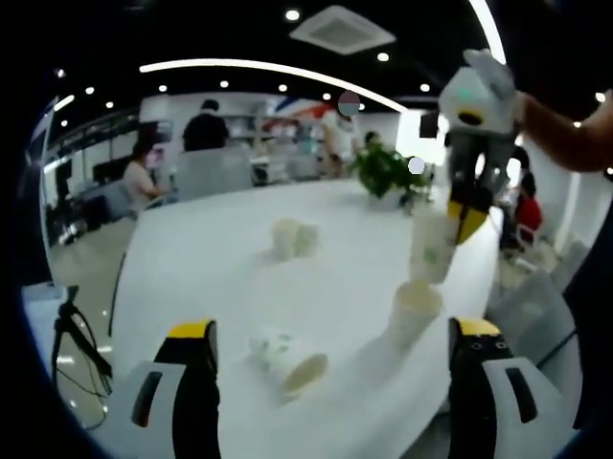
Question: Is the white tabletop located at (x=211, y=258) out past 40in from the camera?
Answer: No

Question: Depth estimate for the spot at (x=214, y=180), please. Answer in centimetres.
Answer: 98.8cm

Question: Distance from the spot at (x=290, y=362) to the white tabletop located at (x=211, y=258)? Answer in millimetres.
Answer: 379mm

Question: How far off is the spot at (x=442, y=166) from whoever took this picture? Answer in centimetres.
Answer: 469.7cm

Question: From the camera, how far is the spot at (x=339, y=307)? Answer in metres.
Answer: 0.358m

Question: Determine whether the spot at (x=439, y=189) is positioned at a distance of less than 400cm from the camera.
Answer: Yes

